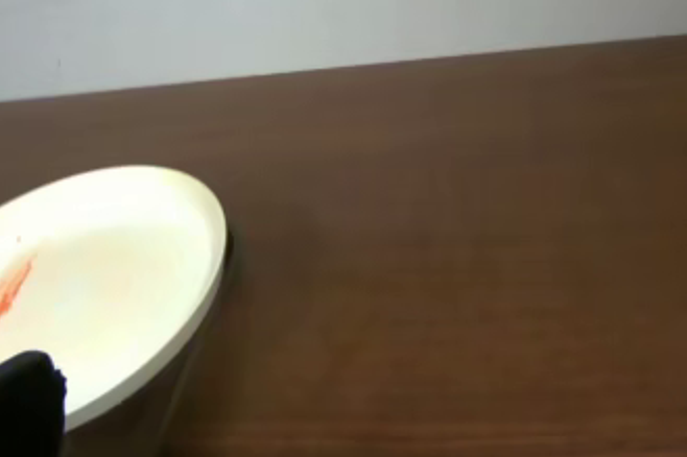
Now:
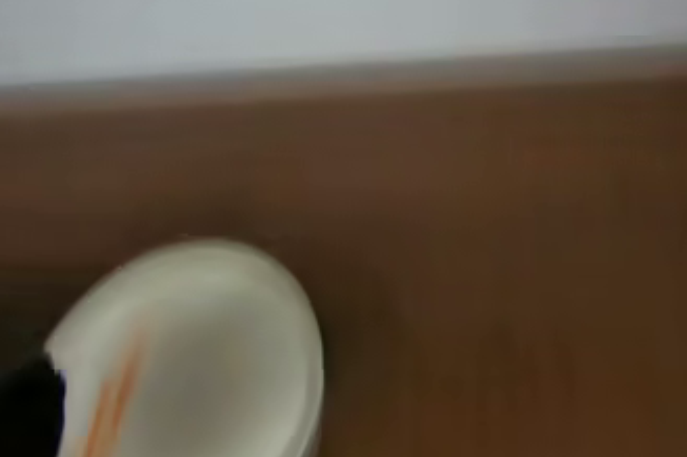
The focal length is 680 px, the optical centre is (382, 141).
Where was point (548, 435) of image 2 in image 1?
[466, 294]
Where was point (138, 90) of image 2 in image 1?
[67, 90]
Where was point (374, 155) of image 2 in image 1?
[298, 118]
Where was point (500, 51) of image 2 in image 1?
[419, 33]
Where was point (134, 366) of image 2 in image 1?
[25, 277]
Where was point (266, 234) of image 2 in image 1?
hidden
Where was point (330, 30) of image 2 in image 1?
[258, 15]
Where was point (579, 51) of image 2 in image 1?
[493, 31]
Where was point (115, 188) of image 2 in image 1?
[31, 162]
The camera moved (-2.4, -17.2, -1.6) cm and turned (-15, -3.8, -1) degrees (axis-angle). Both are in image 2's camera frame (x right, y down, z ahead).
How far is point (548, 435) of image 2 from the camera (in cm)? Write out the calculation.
In image 1: (466, 294)
Lens distortion: small
With the camera's turn undone = (466, 294) rotated by (15, 3.8, 1) degrees = (509, 116)
Disparity in y = 116 − 435 = -319 px
Pixels from centre = 116 − 141 = -25 px
Depth = (focal length × move down − pixels from centre × move ahead) ÷ disparity = (680 × (-17.2) − (-25) × (-1.6)) ÷ (-319) = (-11696 − 40) ÷ (-319) = -11736 ÷ (-319) = 36.8 cm
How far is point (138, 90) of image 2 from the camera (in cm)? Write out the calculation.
In image 1: (67, 90)
Lens distortion: small
With the camera's turn undone = (67, 90) rotated by (15, 3.8, 1) degrees = (107, -98)
Disparity in y = -98 − 90 = -188 px
Pixels from centre = -98 − 141 = -239 px
Depth = (focal length × move down − pixels from centre × move ahead) ÷ disparity = (680 × (-17.2) − (-239) × (-1.6)) ÷ (-188) = (-11696 − 382.4) ÷ (-188) = -12078.4 ÷ (-188) = 64.2 cm
